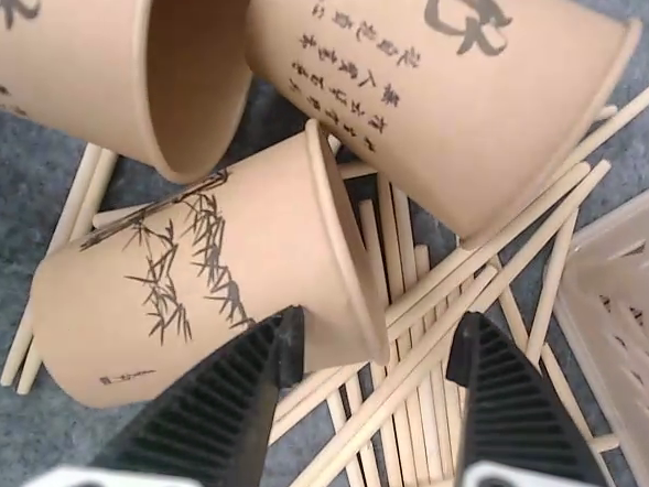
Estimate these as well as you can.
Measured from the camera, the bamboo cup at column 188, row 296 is 0.123 meters away.
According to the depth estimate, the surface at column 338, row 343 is 0.126 meters from the camera.
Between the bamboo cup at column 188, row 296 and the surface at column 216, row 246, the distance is 0.014 meters.
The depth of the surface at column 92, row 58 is 0.105 meters.
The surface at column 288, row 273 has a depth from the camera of 0.118 meters.
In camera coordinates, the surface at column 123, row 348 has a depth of 0.130 meters.
